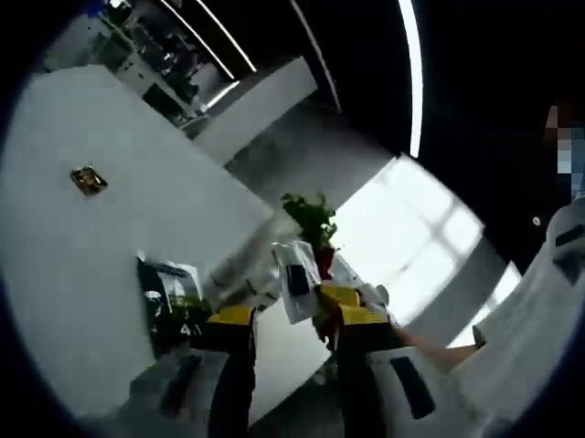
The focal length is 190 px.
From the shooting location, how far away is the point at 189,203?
0.452 m

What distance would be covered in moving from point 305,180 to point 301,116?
154.5 centimetres

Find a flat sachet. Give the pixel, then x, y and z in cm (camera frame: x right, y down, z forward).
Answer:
(294,278), at (-0.1, 4.1, 12.9)

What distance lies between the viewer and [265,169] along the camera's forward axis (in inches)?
128.97

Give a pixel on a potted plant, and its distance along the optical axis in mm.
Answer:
[313,219], 1030 mm

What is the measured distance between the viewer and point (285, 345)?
339mm

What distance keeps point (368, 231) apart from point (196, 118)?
92.48 inches

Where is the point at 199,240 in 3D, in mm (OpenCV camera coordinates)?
(-209, 47, 379)

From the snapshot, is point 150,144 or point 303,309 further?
point 150,144

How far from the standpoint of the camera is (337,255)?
2.428 m

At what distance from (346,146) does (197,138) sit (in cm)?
230.6

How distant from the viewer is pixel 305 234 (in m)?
1.024

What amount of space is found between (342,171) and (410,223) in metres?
1.265

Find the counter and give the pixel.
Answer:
[64, 265]

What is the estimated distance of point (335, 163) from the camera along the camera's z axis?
113.82 inches

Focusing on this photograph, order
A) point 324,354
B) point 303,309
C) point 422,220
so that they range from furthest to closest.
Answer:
point 422,220 → point 324,354 → point 303,309

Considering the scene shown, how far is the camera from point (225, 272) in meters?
0.276

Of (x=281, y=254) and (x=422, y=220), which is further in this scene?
(x=422, y=220)

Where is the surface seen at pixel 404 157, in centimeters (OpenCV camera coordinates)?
(163.4, -93.3, 251.4)

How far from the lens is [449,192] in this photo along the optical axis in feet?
6.845
